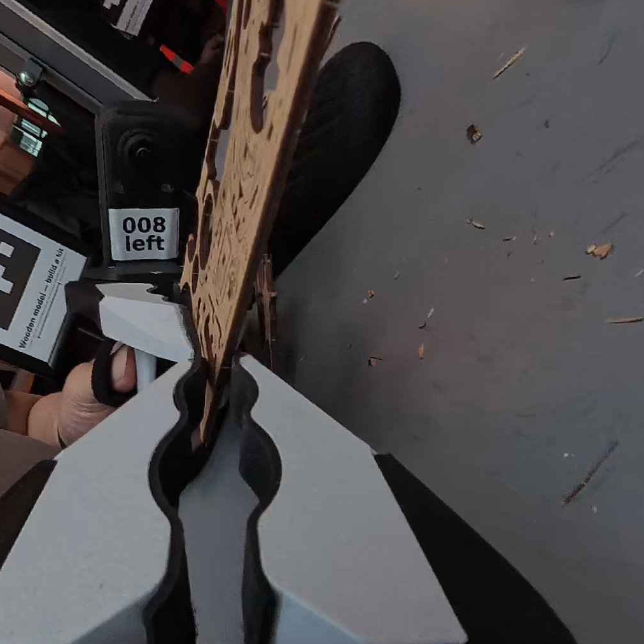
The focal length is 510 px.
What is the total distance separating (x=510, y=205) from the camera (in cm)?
18.9

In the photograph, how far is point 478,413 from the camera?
0.15 meters

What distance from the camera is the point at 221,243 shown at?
14.1cm

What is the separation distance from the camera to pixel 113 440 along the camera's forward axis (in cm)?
9.0

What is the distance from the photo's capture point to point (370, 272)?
0.24 m

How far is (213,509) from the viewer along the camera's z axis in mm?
246

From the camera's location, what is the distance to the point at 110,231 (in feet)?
0.92

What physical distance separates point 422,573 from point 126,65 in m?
1.00

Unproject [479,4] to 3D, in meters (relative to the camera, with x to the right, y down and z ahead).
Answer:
(0.062, -0.135, 0.272)

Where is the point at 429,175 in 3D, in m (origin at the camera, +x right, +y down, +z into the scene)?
(0.039, -0.056, 0.236)

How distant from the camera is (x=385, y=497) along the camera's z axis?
8.6 cm

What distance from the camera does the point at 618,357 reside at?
0.14 meters

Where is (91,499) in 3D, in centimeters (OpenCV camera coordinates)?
(-3.9, 3.0, 7.6)
